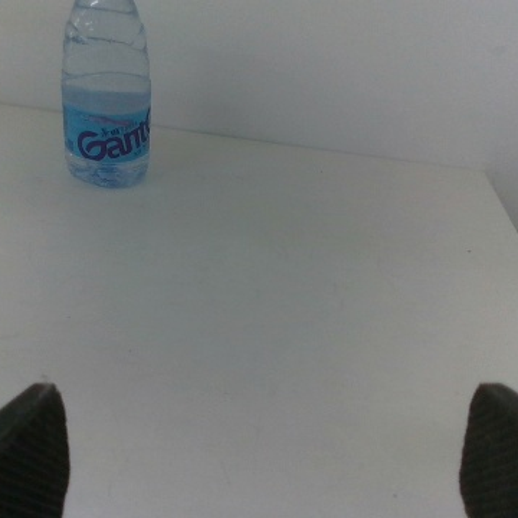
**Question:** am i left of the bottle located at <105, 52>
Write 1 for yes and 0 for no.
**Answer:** 0

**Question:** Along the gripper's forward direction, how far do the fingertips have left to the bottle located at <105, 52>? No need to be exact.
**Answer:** 38 centimeters in the pointing direction.

